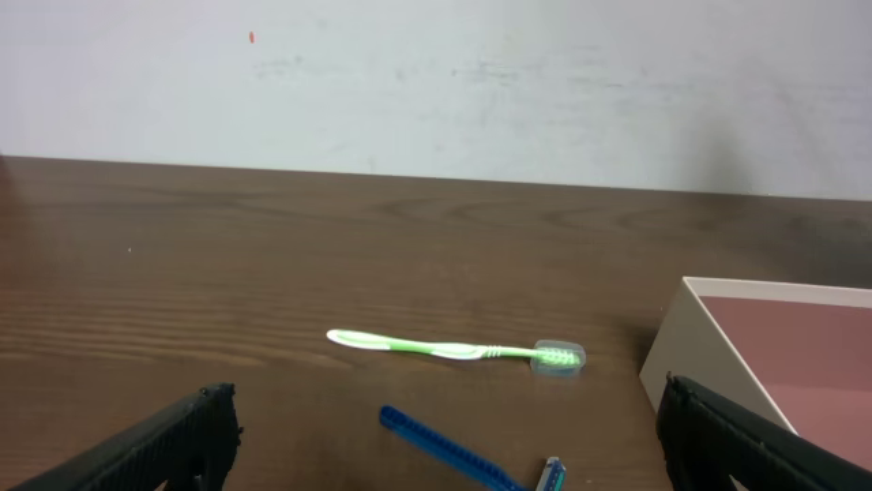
left/right shift for the toothbrush near (555, 356) - 0.083 m right
the toothbrush near (555, 356) forward offset from the jaw tips along the gripper's pointing direction - 0.178 m
